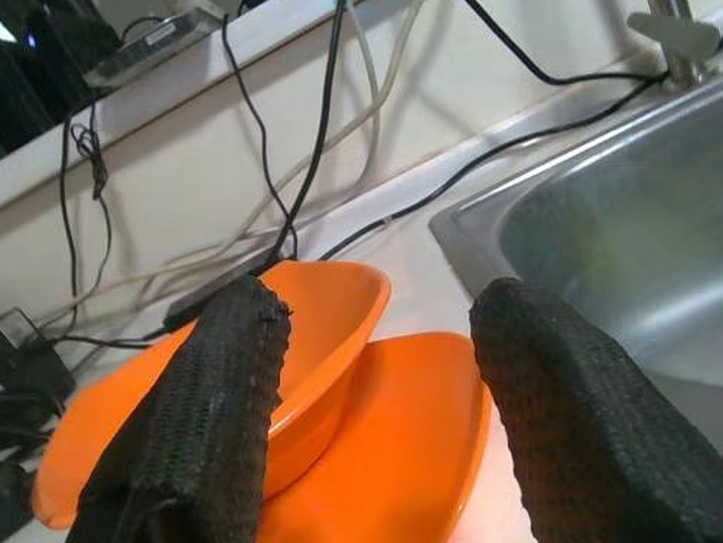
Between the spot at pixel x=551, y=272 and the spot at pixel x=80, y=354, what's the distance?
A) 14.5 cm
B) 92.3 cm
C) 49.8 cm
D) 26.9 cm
C)
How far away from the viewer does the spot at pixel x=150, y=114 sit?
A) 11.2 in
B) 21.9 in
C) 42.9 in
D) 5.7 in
B)
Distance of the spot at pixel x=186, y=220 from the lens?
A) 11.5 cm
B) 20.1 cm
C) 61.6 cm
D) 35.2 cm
C)
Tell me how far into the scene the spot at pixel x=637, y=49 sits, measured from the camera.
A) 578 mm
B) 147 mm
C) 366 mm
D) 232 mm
A)
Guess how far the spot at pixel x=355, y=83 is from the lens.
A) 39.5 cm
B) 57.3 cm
B)
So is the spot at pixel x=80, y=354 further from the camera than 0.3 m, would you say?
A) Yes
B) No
A)
